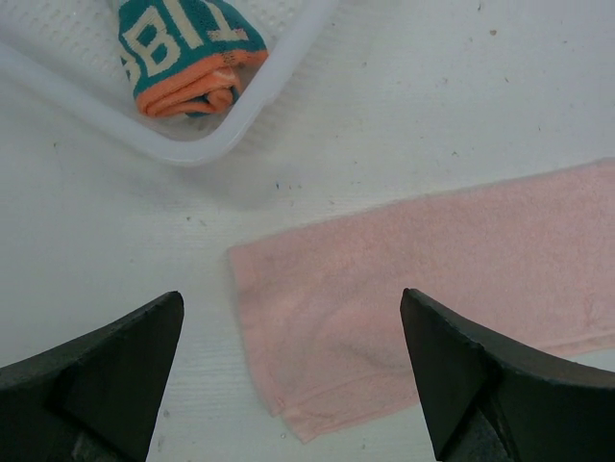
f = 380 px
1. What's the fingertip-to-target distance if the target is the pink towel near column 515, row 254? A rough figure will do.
0.26 metres.
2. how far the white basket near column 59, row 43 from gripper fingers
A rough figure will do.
0.32 metres.
